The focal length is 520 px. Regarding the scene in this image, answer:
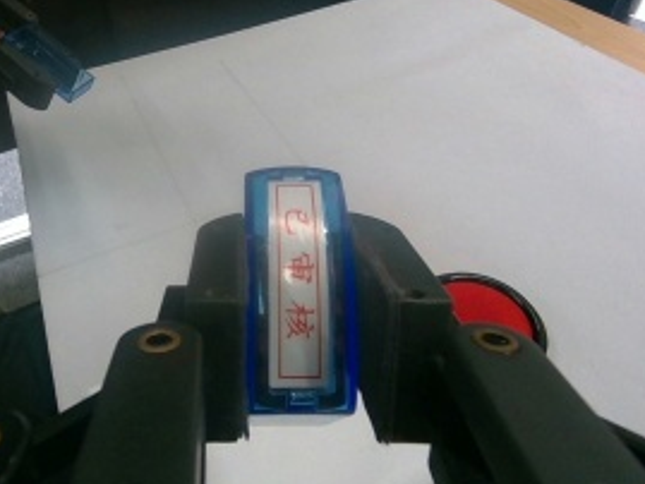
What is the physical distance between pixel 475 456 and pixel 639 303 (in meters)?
0.284

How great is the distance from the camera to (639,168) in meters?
0.385

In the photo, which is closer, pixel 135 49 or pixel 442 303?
pixel 442 303

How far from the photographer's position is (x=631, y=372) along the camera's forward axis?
0.914ft

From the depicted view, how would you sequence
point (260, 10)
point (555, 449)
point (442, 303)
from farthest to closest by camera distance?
point (260, 10) > point (442, 303) > point (555, 449)

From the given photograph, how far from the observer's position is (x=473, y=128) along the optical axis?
0.415 meters

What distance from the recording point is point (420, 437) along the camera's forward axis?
0.080 meters

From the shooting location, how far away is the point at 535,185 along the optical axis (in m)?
0.372

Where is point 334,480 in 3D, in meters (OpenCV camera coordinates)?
(0.004, 0.106, 0.237)

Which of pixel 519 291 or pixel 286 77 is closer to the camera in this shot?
pixel 519 291

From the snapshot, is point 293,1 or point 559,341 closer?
point 559,341

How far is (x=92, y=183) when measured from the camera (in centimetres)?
37.1

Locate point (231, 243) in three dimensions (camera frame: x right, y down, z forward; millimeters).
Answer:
(-16, 0, 90)

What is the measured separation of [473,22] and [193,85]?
11.06 inches

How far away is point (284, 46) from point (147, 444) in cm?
50.2

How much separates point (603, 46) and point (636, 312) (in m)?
0.322

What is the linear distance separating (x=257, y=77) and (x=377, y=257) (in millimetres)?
414

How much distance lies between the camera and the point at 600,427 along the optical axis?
59 mm

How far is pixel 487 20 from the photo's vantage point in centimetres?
53.2

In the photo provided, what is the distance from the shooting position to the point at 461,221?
1.144 feet

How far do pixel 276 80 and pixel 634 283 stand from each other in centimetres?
30.9

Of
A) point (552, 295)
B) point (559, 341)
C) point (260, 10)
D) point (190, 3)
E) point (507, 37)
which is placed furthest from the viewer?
point (260, 10)

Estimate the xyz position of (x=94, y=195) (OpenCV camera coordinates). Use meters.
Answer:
(-0.167, -0.034, 0.362)
